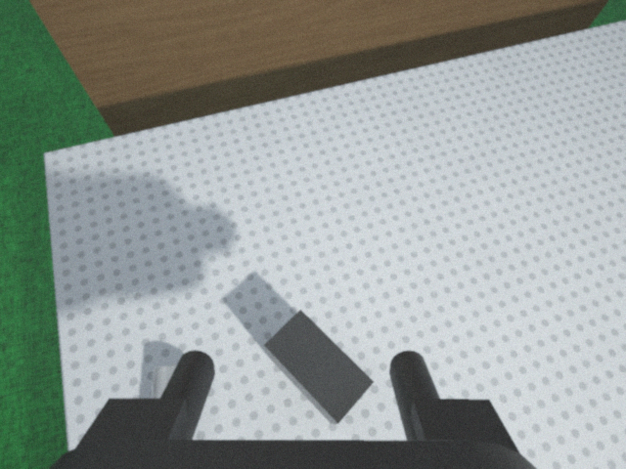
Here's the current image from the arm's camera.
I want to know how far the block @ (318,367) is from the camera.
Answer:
In this image, the depth of the block @ (318,367) is roughly 235 mm.
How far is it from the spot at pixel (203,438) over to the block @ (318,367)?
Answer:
A straight line from the spot at pixel (203,438) to the block @ (318,367) would be 98 mm long.
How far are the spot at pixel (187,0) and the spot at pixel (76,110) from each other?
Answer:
The distance separating the spot at pixel (187,0) and the spot at pixel (76,110) is roughly 1218 mm.
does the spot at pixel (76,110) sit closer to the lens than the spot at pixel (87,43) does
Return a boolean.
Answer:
False
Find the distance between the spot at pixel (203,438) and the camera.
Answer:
The distance between the lens and the spot at pixel (203,438) is 261 mm.
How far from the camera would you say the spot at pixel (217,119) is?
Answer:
In camera coordinates, the spot at pixel (217,119) has a depth of 378 mm.
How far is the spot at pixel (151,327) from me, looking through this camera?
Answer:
The spot at pixel (151,327) appears at a camera distance of 290 mm.
